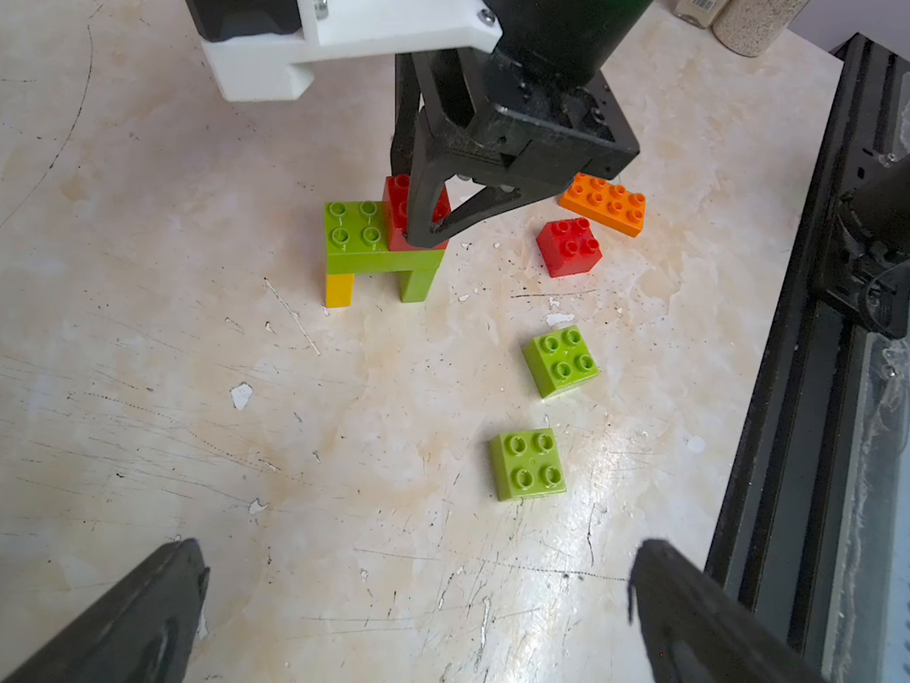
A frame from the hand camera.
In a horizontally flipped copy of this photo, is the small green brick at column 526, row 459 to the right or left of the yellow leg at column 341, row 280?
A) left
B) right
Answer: A)
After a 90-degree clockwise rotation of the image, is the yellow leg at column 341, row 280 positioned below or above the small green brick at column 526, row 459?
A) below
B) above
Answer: B)
